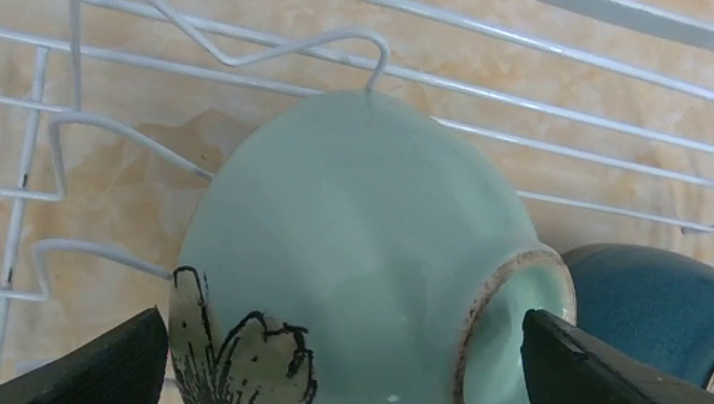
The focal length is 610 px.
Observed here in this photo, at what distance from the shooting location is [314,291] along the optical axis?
0.133 meters

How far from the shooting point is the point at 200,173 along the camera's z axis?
8.99 inches

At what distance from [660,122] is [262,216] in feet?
0.825

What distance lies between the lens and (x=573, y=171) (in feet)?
0.962

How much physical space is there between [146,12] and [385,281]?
0.154 m

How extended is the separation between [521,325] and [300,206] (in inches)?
2.33

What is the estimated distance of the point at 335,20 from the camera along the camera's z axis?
10.26 inches

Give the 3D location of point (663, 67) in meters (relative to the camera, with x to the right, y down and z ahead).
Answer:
(0.157, -0.069, 0.321)

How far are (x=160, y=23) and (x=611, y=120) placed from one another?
0.686ft

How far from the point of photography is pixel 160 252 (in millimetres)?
225

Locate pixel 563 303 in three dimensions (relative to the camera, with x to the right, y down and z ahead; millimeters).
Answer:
(52, 26, 155)

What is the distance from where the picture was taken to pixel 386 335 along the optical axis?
131mm

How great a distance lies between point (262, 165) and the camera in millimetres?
150

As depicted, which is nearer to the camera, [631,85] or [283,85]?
[283,85]

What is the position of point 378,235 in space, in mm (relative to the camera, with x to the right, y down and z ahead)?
(5, 8, 136)

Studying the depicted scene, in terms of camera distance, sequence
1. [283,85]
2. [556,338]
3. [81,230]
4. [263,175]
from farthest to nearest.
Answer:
[283,85]
[81,230]
[263,175]
[556,338]

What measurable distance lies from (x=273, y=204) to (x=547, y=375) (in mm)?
72

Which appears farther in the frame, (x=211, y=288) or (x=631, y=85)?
(x=631, y=85)

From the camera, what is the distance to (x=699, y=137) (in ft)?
1.061

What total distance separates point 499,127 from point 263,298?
178 mm

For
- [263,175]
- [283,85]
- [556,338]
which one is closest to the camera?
[556,338]

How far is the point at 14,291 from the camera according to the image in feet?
0.673
